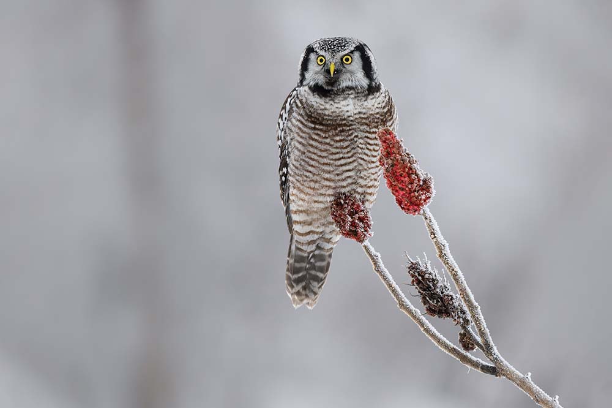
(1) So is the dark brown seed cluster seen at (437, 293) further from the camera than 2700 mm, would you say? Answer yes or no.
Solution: no
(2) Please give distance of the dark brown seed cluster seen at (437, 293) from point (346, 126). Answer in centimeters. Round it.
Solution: about 69 cm
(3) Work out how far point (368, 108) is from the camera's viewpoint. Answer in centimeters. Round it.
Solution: about 177 cm
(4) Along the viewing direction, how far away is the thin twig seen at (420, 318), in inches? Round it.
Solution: about 48 in
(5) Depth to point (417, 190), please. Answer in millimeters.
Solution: about 1195 mm
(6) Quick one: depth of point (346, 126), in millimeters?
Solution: about 1803 mm
